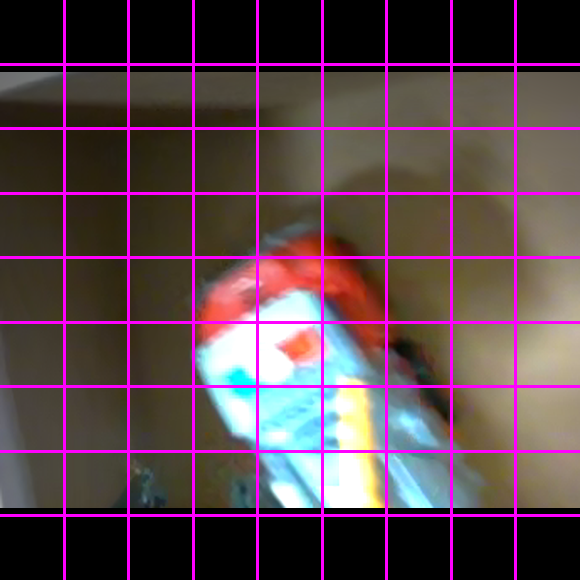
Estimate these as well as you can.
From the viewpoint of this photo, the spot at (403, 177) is 21.0 centimeters away.
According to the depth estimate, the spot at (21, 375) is 16.0 centimeters from the camera.
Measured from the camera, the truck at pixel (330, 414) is 15.2 centimeters away.
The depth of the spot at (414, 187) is 20.9 centimeters.
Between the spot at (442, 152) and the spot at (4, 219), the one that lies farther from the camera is the spot at (442, 152).
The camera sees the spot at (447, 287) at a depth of 21.2 centimeters.
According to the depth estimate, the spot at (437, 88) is 20.4 centimeters from the camera.
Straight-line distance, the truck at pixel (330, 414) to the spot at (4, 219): 11.4 centimeters.
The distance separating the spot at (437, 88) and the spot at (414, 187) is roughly 3.5 centimeters.
